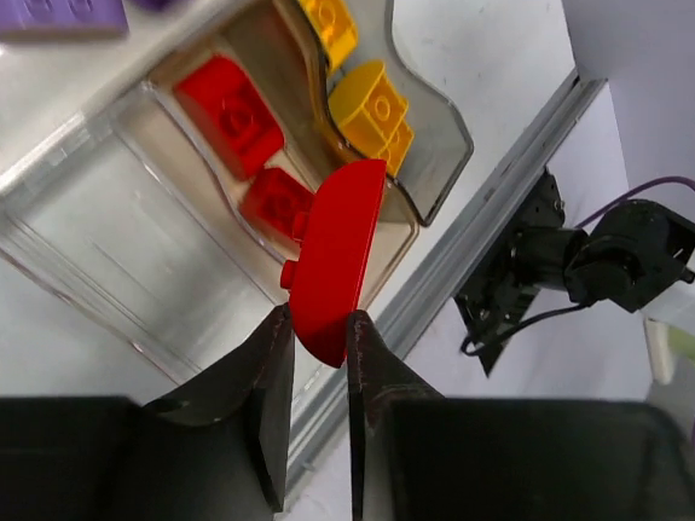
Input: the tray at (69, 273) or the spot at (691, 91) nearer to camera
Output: the tray at (69, 273)
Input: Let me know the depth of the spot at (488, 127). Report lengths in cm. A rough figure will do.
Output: 45 centimetres
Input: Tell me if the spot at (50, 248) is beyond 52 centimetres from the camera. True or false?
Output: false
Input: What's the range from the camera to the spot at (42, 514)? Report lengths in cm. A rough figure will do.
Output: 3 centimetres
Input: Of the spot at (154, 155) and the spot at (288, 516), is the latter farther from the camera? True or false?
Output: false
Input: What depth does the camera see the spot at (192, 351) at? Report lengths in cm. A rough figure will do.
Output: 27 centimetres
